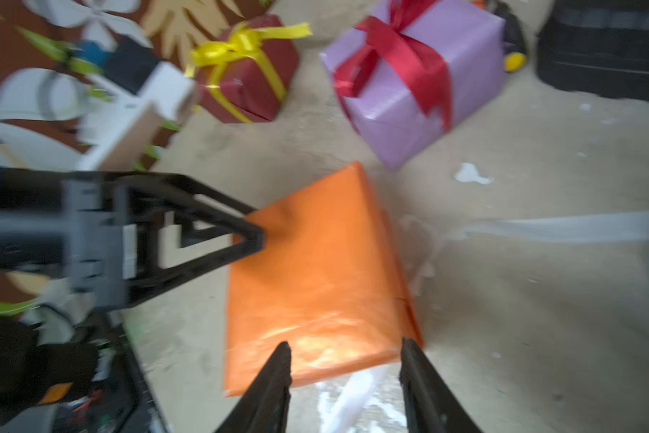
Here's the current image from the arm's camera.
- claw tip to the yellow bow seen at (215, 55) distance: 449 mm
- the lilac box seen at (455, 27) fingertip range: 249 mm
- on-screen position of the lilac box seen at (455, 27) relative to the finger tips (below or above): above
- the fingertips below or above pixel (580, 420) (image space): above
